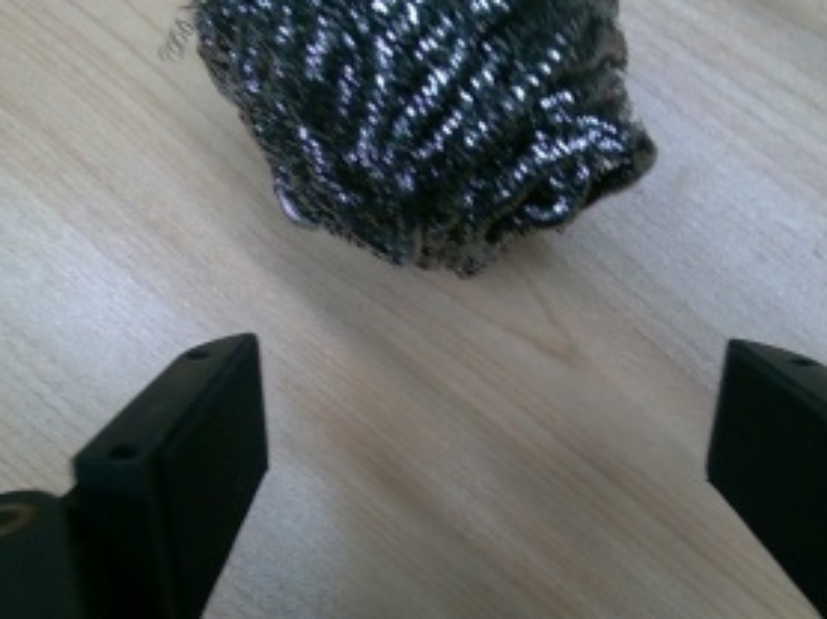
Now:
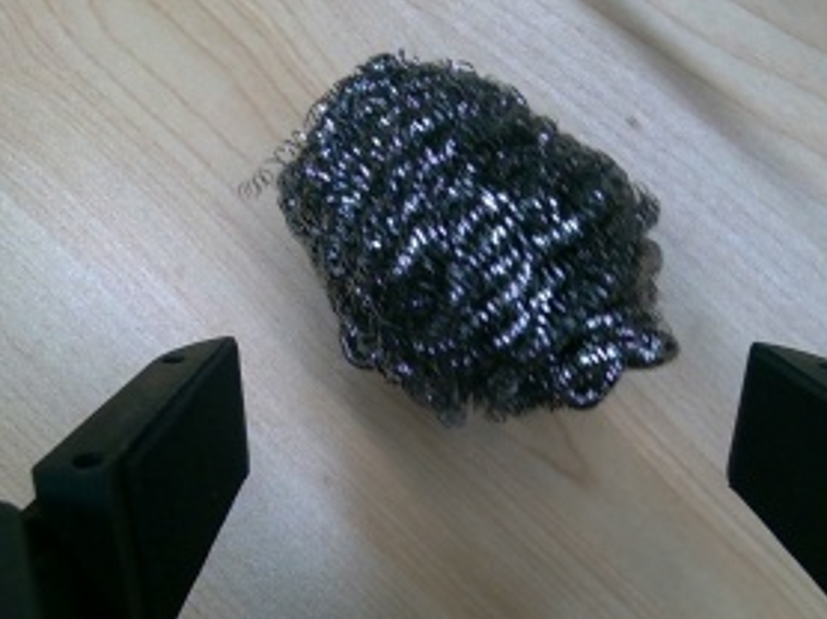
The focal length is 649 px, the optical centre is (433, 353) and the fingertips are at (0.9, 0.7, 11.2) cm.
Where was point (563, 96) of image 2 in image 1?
out of view
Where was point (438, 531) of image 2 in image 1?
[423, 433]
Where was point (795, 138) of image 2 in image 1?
out of view
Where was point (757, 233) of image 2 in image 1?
[737, 67]
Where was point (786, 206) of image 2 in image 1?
[766, 34]
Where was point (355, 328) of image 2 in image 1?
[284, 160]
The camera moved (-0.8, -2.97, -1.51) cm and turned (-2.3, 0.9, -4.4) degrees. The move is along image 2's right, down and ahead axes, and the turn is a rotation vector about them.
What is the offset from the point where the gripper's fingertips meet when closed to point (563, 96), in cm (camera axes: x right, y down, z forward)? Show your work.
In image 1: out of view, so can't triangulate
Depth ≈ 13.9 cm
Right of the camera = (x − centre x) × depth ÷ focal length = (563 − 433) × 13.9 ÷ 649 = 2.8 cm
Down from the camera = (y − centre y) × depth ÷ focal length = (96 − 353) × 13.9 ÷ 649 = -5.5 cm
From the fingertips = (right, down, depth) − fingertips = (2.8, -5.5, 13.9) − (0.9, 0.7, 11.2) = (1.9, -6.2, 2.7) cm
Between the fingers? no
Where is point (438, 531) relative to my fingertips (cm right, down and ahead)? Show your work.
In image 1: (423, 433)
Lens distortion: small
With the camera's turn undone = (423, 433) rotated by (2.3, -0.9, 4.4) degrees = (408, 405)
Shift in y = 405 − 531 = -126 px
Pixels from centre = 405 − 353 = 52 px
Depth = (focal length × move down − pixels from centre × move ahead) ÷ shift = (649 × (-2.97) − 52 × (-1.51)) ÷ (-126) = (-1927.53 − (-78.52)) ÷ (-126) = -1849.01 ÷ (-126) = 14.7 cm
Right of the camera = (x − centre x) × depth ÷ focal length = (438 − 433) × 14.7 ÷ 649 = 0.1 cm
Down from the camera = (y − centre y) × depth ÷ focal length = (531 − 353) × 14.7 ÷ 649 = 4.0 cm
From the fingertips = (right, down, depth) − fingertips = (0.1, 4.0, 14.7) − (0.9, 0.7, 11.2) = (-0.8, 3.3, 3.5) cm
Between the fingers? no
